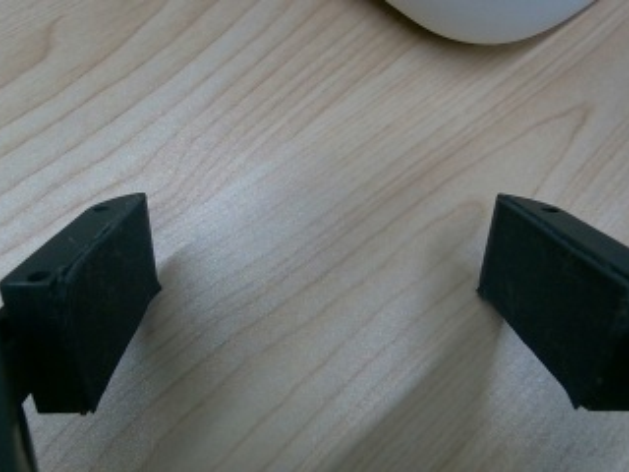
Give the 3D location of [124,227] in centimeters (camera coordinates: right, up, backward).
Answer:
(-3.7, 0.2, -8.0)

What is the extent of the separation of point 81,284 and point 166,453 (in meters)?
0.04

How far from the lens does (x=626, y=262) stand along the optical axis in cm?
6.6

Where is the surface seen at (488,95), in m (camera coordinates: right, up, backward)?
(0.052, 0.042, -0.131)

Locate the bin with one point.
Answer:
(490,14)

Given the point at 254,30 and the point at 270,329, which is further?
the point at 254,30

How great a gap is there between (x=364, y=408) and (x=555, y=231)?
0.05m

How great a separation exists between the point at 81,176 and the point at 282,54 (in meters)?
0.07

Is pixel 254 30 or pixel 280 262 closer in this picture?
pixel 280 262

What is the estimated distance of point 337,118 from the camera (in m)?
0.12

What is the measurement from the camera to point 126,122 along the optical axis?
0.12 m

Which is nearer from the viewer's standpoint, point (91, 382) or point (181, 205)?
point (91, 382)

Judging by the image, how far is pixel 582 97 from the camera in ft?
0.44

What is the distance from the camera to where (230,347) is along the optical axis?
97 millimetres

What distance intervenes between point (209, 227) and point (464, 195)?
6.8 centimetres

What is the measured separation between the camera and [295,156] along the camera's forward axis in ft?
0.39

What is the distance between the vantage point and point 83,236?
0.07 meters

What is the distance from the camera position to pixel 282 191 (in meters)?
0.11
